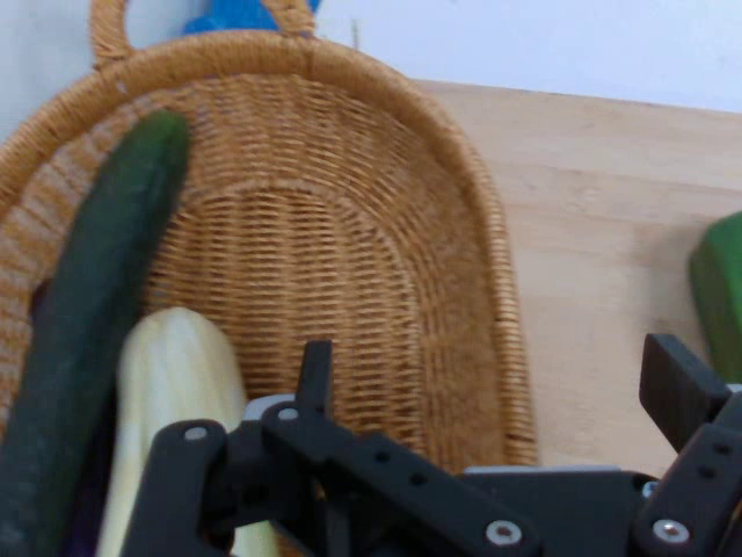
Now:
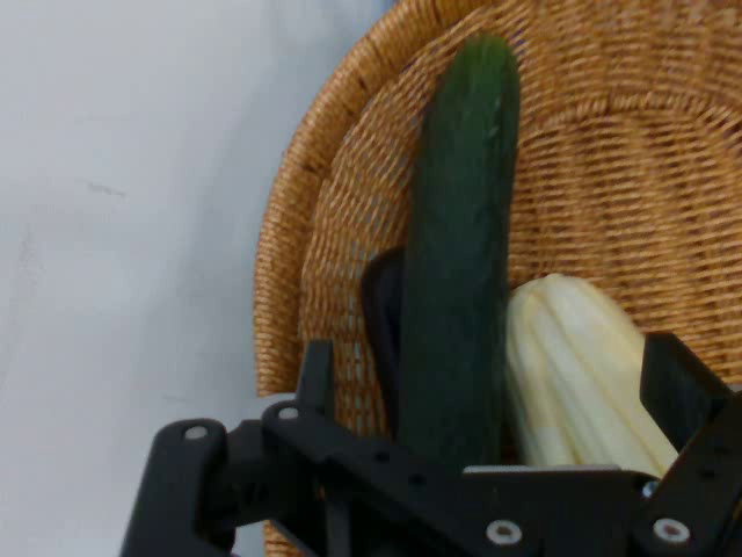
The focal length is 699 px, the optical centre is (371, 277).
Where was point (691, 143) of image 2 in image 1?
[320, 222]
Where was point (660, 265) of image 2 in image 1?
[278, 312]
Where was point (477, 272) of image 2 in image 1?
[100, 296]
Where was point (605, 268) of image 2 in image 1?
[241, 310]
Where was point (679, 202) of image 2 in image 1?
[302, 266]
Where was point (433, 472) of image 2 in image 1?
on the gripper
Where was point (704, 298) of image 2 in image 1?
[302, 341]
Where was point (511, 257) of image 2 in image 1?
[174, 293]
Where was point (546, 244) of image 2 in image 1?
[202, 286]
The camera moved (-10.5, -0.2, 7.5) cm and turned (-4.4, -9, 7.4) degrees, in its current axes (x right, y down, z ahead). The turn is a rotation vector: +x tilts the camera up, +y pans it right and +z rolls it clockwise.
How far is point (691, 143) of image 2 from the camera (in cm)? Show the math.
In image 1: (320, 222)
Lens distortion: small
With the camera's turn undone = (320, 222) rotated by (4.4, 9, -7.4) degrees = (420, 168)
Shift in x = 420 - 691 = -271 px
Pixels from centre = 420 - 371 = 49 px
Depth = (focal length * move right - pixels from centre * move ahead) / shift = (699 * (-10.5) - 49 * 7.5) / (-271) = (-7339.5 - 367.5) / (-271) = -7707 / (-271) = 28.4 cm
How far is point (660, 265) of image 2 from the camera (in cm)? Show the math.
In image 1: (278, 312)
Lens distortion: small
With the camera's turn undone = (278, 312) rotated by (4.4, 9, -7.4) degrees = (390, 263)
Shift in x = 390 - 660 = -270 px
Pixels from centre = 390 - 371 = 19 px
Depth = (focal length * move right - pixels from centre * move ahead) / shift = (699 * (-10.5) - 19 * 7.5) / (-270) = (-7339.5 - 142.5) / (-270) = -7482 / (-270) = 27.7 cm
